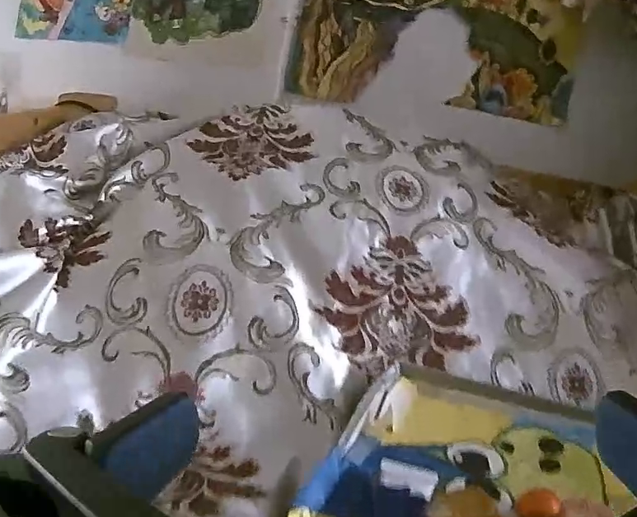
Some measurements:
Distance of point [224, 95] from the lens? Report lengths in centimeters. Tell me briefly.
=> 108.1 cm.
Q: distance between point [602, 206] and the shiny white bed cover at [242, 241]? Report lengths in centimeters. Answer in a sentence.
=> It's about 63.5 cm.
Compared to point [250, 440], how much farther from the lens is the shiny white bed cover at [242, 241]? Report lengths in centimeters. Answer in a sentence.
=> It's 15.2 cm deeper.
